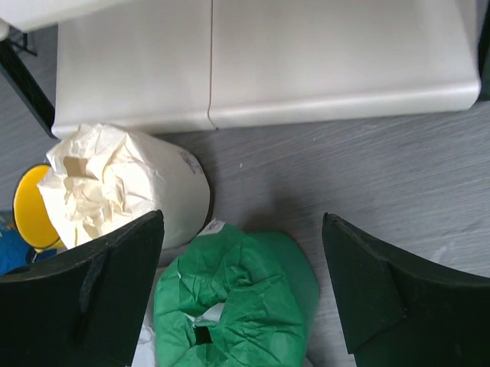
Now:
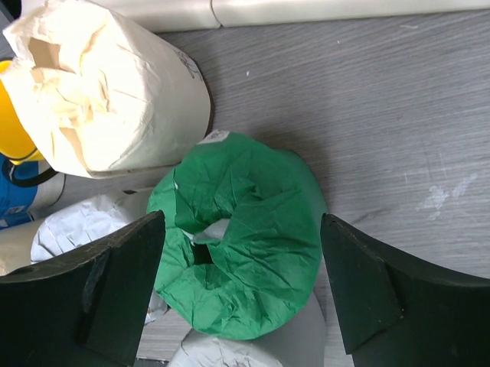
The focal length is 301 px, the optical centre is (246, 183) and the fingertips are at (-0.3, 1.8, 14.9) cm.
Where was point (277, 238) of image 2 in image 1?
[265, 319]
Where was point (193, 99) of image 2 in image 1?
[194, 191]
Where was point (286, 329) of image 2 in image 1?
out of view
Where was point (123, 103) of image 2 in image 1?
[136, 204]
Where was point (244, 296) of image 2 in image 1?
out of view
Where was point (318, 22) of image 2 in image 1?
[295, 124]
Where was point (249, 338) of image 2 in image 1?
out of view
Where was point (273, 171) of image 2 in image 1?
[260, 259]
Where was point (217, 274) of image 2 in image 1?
[215, 353]
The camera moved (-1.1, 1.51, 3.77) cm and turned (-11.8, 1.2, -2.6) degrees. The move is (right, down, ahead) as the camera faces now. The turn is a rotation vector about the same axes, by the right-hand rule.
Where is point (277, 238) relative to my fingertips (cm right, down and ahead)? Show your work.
In image 1: (265, 319)
Lens distortion: small
With the camera's turn undone = (265, 319) rotated by (11.8, -1.2, 2.6) degrees = (253, 250)
Disparity in x = 253 - 277 = -24 px
Pixels from centre = 253 - 246 = 7 px
Depth = (focal length * move right - pixels from centre * move ahead) / disparity = (301 * (-1.1) - 7 * 3.77) / (-24) = (-331.1 - 26.39) / (-24) = -357.49 / (-24) = 14.9 cm
Right of the camera = (x - centre x) * depth / focal length = (277 - 246) * 14.9 / 301 = 1.5 cm
Down from the camera = (y - centre y) * depth / focal length = (238 - 183) * 14.9 / 301 = 2.7 cm
From the fingertips = (right, down, depth) - fingertips = (1.5, 2.7, 14.9) - (-0.3, 1.8, 14.9) = (1.8, 0.9, 0.0) cm
Would the fingertips close on that exact spot? yes
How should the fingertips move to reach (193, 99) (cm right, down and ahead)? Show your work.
In image 1: (194, 191)
Lens distortion: small
With the camera's turn undone = (194, 191) rotated by (11.8, -1.2, 2.6) degrees = (188, 126)
Disparity in y = 126 - 99 = 27 px
Pixels from centre = 126 - 183 = -57 px
Depth = (focal length * move down - pixels from centre * move ahead) / disparity = (301 * 1.51 - (-57) * 3.77) / 27 = (454.51 - (-214.89)) / 27 = 669.4 / 27 = 24.8 cm
Right of the camera = (x - centre x) * depth / focal length = (193 - 246) * 24.8 / 301 = -4.4 cm
Down from the camera = (y - centre y) * depth / focal length = (99 - 183) * 24.8 / 301 = -6.9 cm
From the fingertips = (right, down, depth) - fingertips = (-4.4, -6.9, 24.8) - (-0.3, 1.8, 14.9) = (-4.1, -8.7, 9.9) cm
Would the fingertips close on that exact spot? no
